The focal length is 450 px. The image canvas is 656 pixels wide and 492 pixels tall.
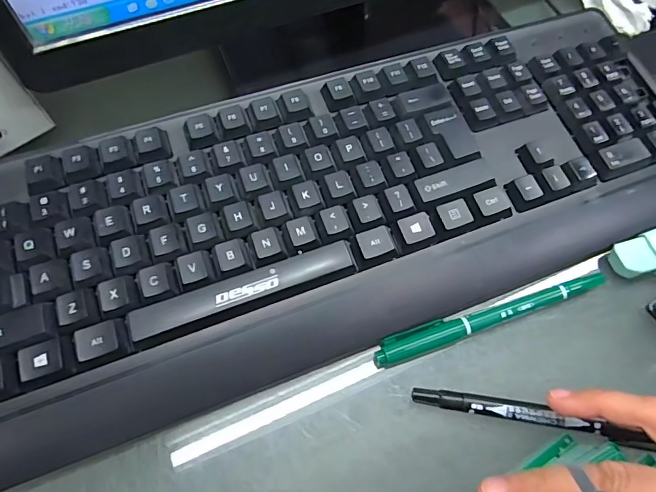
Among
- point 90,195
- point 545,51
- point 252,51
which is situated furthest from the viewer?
point 252,51

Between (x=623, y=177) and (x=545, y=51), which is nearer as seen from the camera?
(x=623, y=177)

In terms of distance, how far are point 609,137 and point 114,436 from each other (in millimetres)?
325

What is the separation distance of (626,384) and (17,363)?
0.994ft

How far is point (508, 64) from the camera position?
11.20 inches

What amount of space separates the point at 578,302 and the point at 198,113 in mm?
247

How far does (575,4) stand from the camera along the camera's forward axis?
368 millimetres

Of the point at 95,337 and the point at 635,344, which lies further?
the point at 635,344

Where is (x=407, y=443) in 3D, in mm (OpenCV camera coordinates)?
(40, 96, 229)

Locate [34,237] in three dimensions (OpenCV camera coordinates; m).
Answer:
(-0.146, -0.005, 0.232)

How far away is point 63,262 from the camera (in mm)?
230

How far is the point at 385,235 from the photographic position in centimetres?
24.1

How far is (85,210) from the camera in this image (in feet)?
0.784

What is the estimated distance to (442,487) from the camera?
221mm

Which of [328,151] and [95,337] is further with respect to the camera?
[328,151]

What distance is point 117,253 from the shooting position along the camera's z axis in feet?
0.763

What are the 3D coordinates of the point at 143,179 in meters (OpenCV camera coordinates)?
(-0.099, -0.037, 0.246)

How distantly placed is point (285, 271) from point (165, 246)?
0.063 m

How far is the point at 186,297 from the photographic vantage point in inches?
8.96

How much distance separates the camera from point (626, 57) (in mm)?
298

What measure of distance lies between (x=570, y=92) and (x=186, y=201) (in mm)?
247

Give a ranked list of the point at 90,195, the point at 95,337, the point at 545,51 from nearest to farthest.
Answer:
the point at 95,337, the point at 90,195, the point at 545,51

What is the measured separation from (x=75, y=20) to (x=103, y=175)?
0.079 meters
